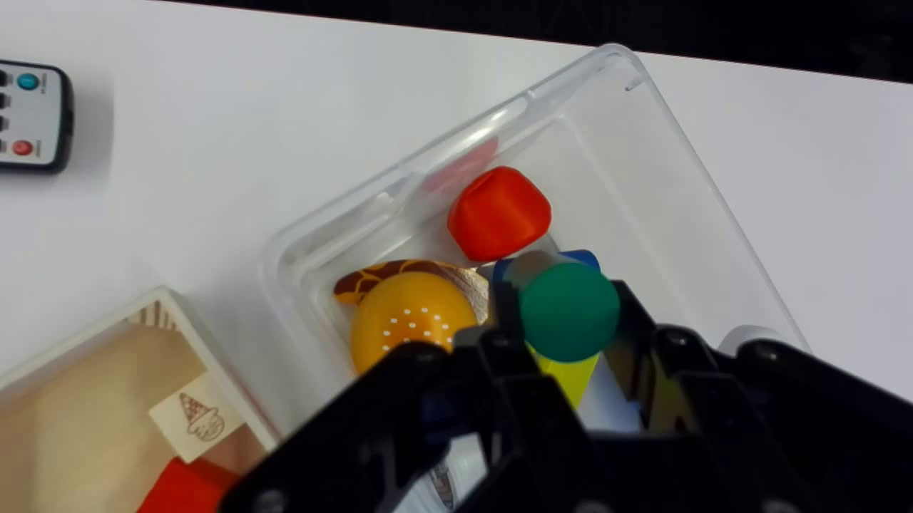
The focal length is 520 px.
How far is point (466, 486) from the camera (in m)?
0.282
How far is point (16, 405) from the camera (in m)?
0.237
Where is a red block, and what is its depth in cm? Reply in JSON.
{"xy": [498, 214], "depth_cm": 29.0}
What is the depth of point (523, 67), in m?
0.365
